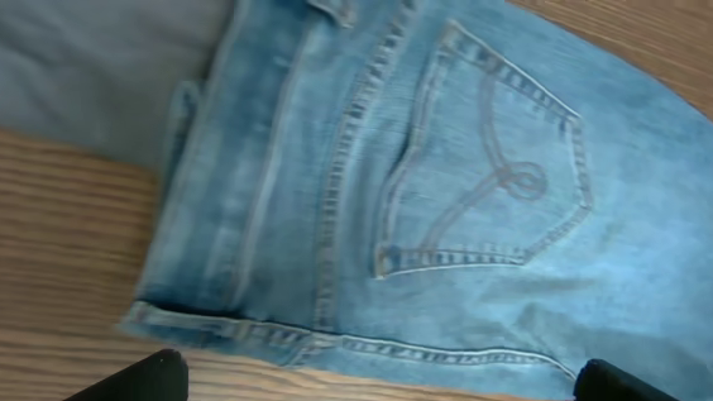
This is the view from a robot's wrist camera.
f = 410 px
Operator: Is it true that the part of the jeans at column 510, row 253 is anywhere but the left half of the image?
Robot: yes
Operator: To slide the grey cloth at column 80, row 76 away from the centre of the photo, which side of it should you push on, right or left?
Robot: right
